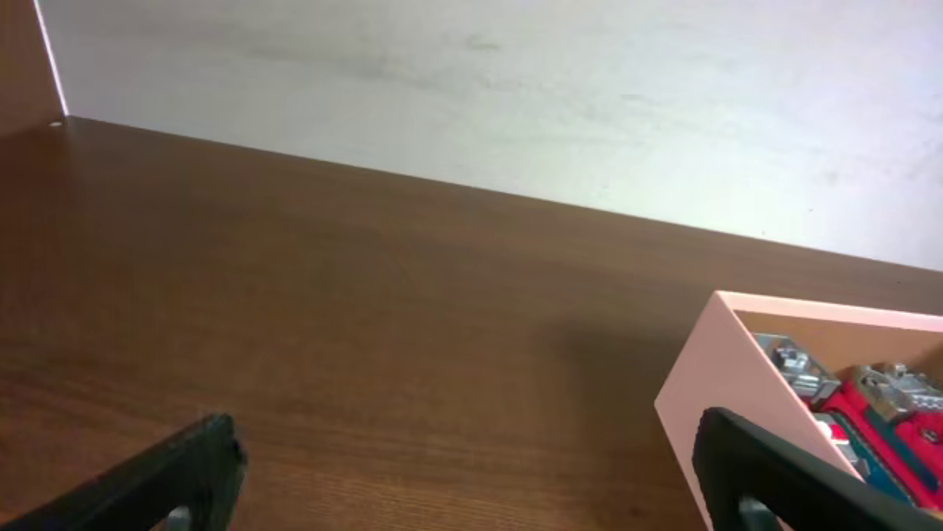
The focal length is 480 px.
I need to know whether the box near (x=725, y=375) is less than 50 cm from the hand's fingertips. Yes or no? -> yes
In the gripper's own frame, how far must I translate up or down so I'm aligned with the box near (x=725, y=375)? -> down by 10.2 cm
